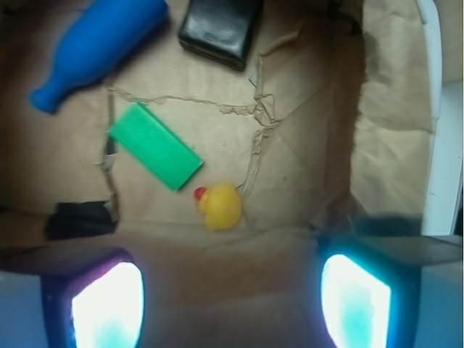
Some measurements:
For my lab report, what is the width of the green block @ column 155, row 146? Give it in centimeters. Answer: 3.1
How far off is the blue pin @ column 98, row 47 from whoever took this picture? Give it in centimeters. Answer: 13.9
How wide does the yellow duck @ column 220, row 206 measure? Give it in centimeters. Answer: 2.8
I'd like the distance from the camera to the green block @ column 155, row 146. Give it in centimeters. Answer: 16.2
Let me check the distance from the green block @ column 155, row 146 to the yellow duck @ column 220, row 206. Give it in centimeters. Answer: 5.9
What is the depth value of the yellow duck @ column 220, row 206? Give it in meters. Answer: 0.159
